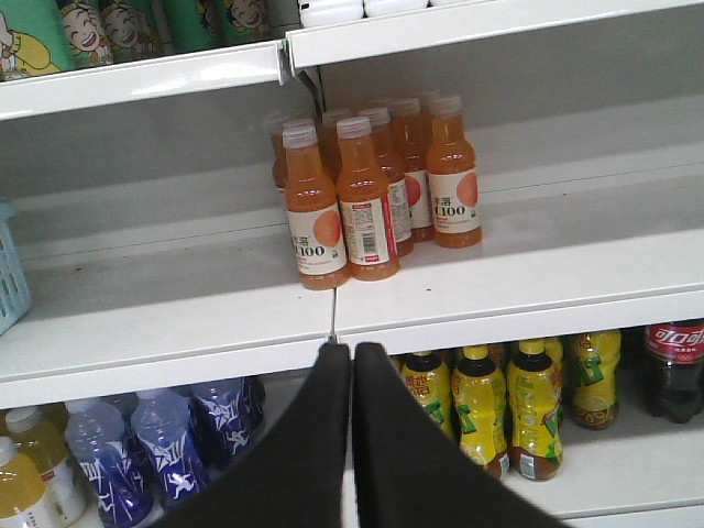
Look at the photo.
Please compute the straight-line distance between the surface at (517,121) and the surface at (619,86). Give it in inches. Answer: 6.1 inches
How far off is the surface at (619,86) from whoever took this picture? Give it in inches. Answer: 32.1 inches
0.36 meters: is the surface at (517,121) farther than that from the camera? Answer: yes
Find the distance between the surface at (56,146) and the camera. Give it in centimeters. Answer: 84.9 centimeters
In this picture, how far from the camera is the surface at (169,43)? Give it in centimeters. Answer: 76.3 centimeters
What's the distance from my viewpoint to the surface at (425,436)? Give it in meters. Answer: 0.080 meters
